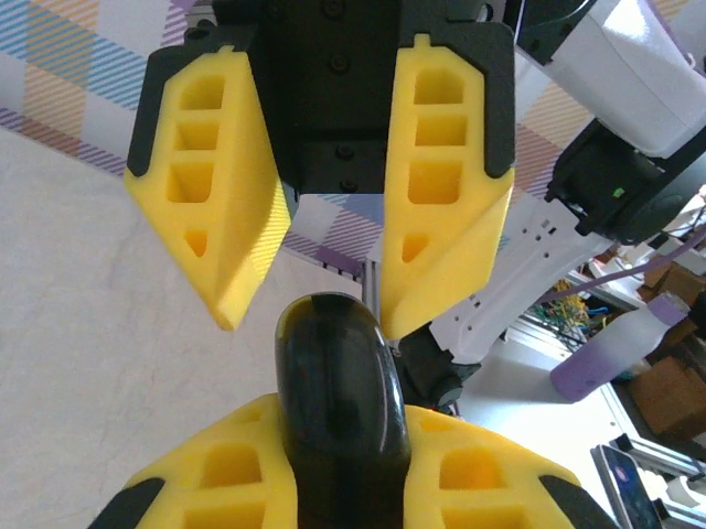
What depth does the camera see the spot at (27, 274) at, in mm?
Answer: That's 472 mm.
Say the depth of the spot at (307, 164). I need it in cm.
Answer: Depth: 15.2 cm.
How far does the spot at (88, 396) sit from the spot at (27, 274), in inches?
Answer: roughly 6.6 in
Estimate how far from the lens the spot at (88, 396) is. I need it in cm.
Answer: Around 41.2 cm.
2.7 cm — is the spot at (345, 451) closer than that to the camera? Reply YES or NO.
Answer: NO.
